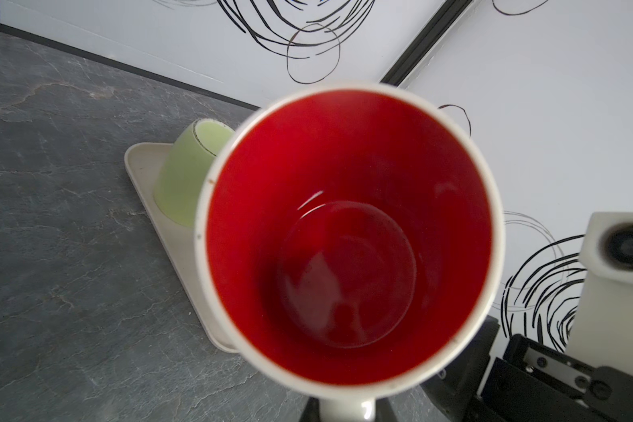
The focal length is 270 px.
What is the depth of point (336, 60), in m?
0.583
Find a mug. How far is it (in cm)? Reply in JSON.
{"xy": [202, 139], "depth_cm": 27.1}
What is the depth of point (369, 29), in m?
0.557
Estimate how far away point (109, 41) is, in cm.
38.1
